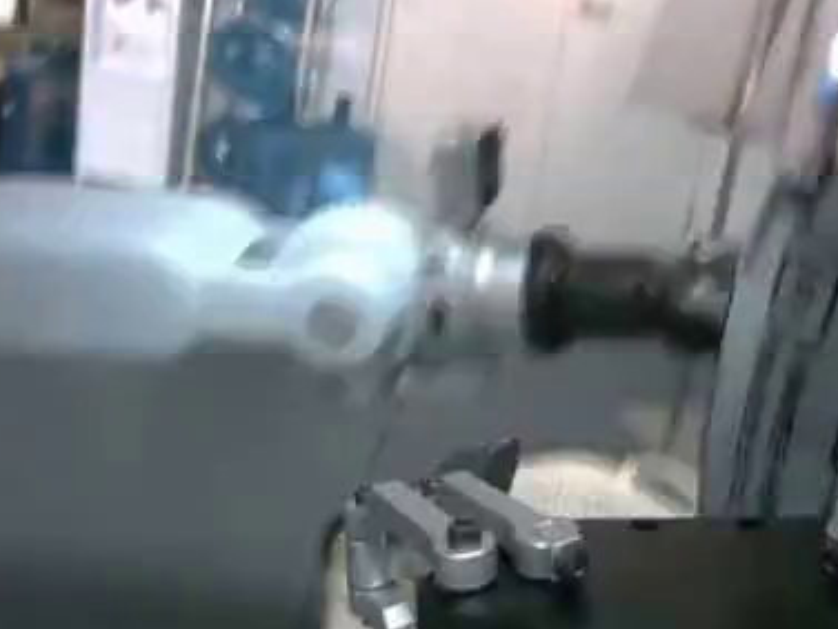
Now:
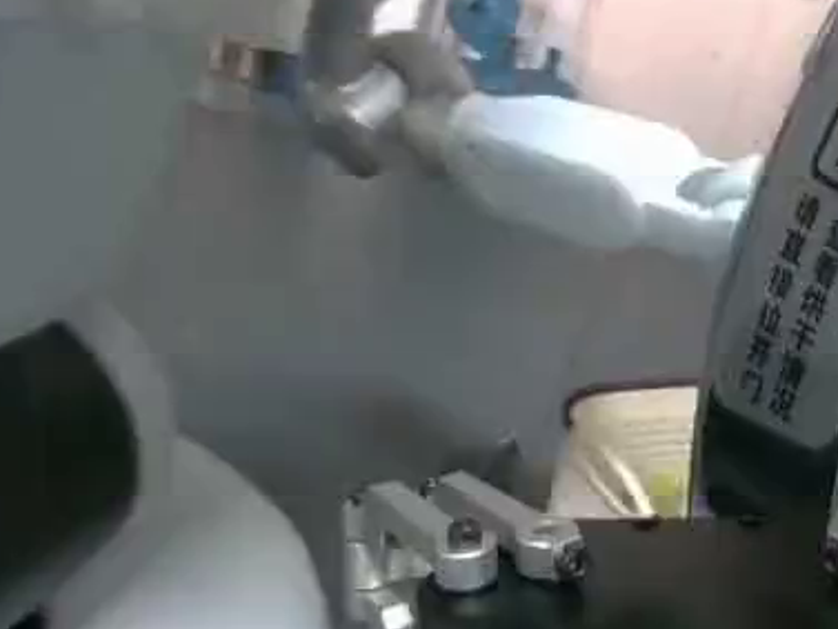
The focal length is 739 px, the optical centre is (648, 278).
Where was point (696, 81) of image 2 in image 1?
[503, 112]
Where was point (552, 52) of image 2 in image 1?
[340, 103]
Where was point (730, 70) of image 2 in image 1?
[536, 97]
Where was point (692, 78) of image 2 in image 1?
[498, 110]
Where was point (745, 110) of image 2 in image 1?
[558, 136]
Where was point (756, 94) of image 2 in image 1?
[566, 119]
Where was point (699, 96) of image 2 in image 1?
[508, 128]
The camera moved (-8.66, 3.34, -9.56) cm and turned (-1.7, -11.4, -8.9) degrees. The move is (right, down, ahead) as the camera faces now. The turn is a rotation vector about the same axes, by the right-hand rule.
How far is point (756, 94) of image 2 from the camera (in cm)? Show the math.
Match in image 1: (566, 119)
Lens distortion: small
Without the rotation = (566, 119) rotated by (1.7, 11.4, 8.9) degrees = (740, 96)
Disparity in x = 740 - 756 = -16 px
Pixels from centre = 740 - 648 = 92 px
Depth = (focal length * move right - pixels from centre * move ahead) / disparity = (739 * (-8.66) - 92 * (-9.56)) / (-16) = (-6399.74 - (-879.52)) / (-16) = -5520.22 / (-16) = 345.0 cm
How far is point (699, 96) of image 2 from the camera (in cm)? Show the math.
Match in image 1: (508, 128)
Lens distortion: small
Without the rotation = (508, 128) rotated by (1.7, 11.4, 8.9) degrees = (682, 99)
Disparity in x = 682 - 699 = -17 px
Pixels from centre = 682 - 648 = 34 px
Depth = (focal length * move right - pixels from centre * move ahead) / disparity = (739 * (-8.66) - 34 * (-9.56)) / (-17) = (-6399.74 - (-325.04)) / (-17) = -6074.7 / (-17) = 357.3 cm
